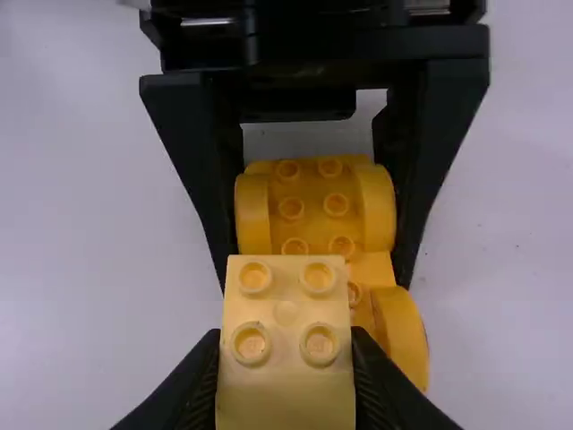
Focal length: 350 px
(1) Which is nearer in depth, the spot at 370,391 or the spot at 409,210?
Solution: The spot at 370,391
(2) Which is nearer in depth, the paler yellow block @ 286,386 or the spot at 354,257?
Solution: The paler yellow block @ 286,386
(3) Which is nearer in depth, the spot at 320,259 or the spot at 41,271?
Solution: The spot at 320,259
(4) Which is nearer in depth, the spot at 149,108 or the spot at 115,292?
Solution: The spot at 149,108
